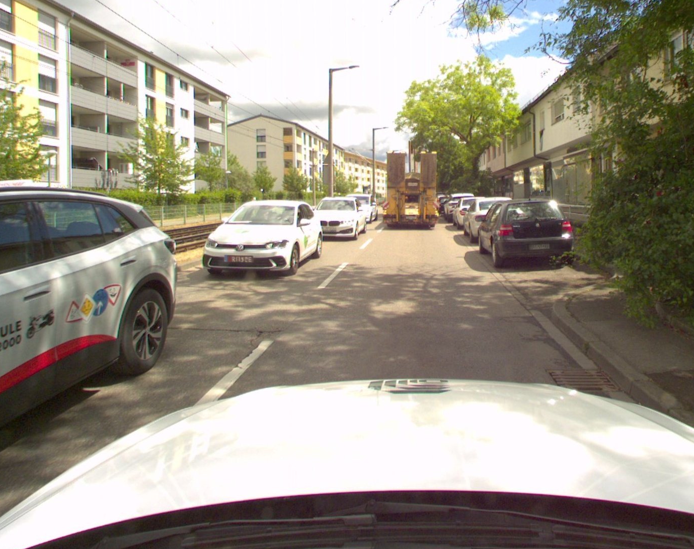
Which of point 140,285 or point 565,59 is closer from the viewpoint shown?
point 140,285

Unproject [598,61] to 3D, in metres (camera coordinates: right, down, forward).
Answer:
(2.76, -2.29, 4.81)

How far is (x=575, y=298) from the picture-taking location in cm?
630

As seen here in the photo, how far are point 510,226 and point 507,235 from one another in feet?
0.64

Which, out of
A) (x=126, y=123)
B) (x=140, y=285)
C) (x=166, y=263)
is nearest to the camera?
(x=140, y=285)

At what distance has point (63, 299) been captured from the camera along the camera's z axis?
353cm

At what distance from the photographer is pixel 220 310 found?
703 centimetres

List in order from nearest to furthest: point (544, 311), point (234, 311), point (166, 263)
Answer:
point (166, 263), point (544, 311), point (234, 311)

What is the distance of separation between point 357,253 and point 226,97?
5064 centimetres

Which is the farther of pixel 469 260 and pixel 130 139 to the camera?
pixel 130 139

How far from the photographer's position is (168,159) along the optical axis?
37.6m

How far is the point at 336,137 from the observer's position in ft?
101

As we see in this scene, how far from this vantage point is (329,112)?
30.4m

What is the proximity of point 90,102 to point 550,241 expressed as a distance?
35.6m

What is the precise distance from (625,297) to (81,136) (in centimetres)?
3754

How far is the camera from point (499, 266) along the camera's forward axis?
10449 millimetres

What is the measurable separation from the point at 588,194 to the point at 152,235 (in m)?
4.79

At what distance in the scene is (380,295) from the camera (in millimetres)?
7735

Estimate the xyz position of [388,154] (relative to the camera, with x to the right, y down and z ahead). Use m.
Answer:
(1.88, -5.23, 20.98)

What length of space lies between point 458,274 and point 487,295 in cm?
221

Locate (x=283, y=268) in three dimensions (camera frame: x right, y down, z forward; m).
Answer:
(-1.15, -0.14, 9.47)

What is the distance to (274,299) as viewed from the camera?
7.62 metres

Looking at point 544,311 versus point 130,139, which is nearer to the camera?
point 544,311
